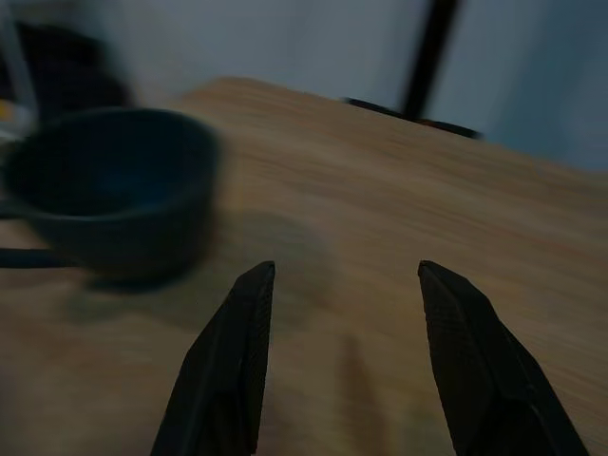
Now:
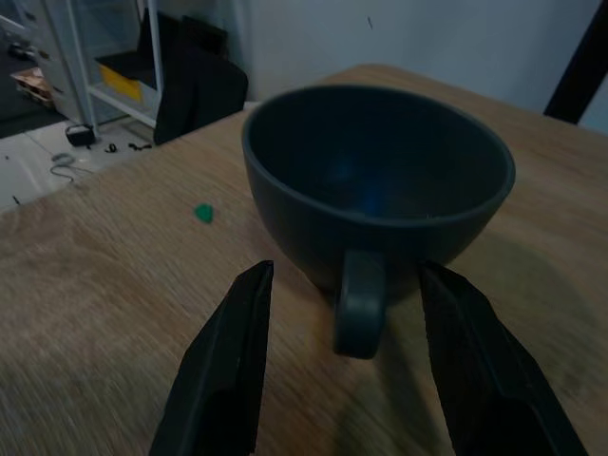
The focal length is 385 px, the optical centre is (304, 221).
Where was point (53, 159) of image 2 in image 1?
out of view
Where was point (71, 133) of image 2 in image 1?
out of view
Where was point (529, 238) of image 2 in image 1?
[348, 216]
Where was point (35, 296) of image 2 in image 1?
out of view
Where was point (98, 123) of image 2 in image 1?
out of view
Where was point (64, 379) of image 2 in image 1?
out of view
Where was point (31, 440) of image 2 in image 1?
out of view
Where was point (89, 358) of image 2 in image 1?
out of view
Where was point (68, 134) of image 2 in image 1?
out of view
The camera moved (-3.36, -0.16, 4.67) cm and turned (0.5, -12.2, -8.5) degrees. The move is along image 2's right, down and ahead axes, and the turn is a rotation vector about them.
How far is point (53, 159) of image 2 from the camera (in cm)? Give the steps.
Same point in image 1: out of view, so can't triangulate
Depth by eye ≈ 139.5 cm
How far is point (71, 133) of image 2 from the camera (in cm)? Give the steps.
Same point in image 1: out of view, so can't triangulate
Depth by eye ≈ 143.8 cm
